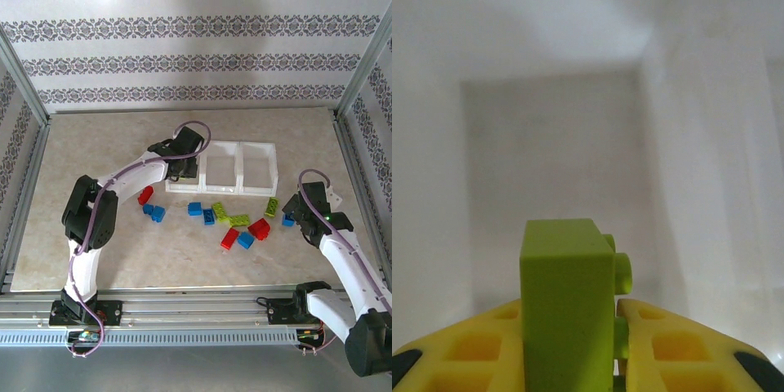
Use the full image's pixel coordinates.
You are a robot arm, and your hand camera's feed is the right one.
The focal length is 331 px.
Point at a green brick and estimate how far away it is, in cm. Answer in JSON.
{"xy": [564, 286], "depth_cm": 6.8}
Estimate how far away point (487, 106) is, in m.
0.18
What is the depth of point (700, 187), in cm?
11.7
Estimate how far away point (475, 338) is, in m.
0.07
